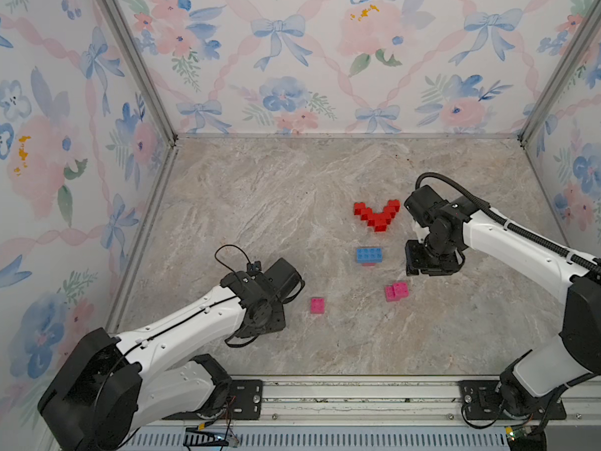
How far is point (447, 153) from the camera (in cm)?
119.7
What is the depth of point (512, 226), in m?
0.55
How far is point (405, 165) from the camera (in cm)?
116.2
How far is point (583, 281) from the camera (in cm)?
45.5
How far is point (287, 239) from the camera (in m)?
1.00
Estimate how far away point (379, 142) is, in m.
1.22
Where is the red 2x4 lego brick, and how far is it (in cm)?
(374, 218), 100.9 cm
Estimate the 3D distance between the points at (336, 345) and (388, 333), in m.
0.12
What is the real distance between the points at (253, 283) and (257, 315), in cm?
5.3
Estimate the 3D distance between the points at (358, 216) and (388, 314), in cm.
27.3
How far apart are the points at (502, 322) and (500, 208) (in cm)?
32.6
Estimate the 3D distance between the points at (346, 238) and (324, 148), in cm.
33.2
